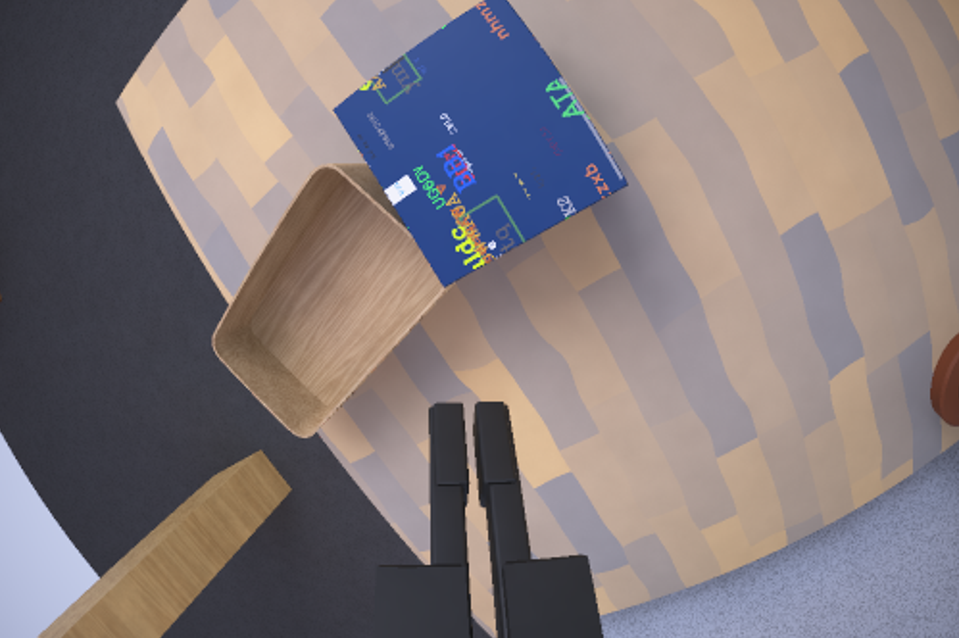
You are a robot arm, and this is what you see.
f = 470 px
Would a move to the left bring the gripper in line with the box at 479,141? No
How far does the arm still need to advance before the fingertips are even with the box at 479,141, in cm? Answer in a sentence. The axial distance from the jaws to the box at 479,141 is 16.1 centimeters.
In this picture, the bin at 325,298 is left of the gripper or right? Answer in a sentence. The bin at 325,298 lies to the gripper's left.
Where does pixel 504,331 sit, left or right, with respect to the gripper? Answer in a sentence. Pixel 504,331 is positioned to the gripper's right.
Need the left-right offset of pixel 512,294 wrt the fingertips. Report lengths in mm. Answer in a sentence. Centering the tool tip on pixel 512,294 calls for a sideways translation of 51 millimeters to the right.
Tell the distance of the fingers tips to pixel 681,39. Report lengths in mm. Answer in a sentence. Pixel 681,39 is located 295 millimeters from the end effector's fingertips.
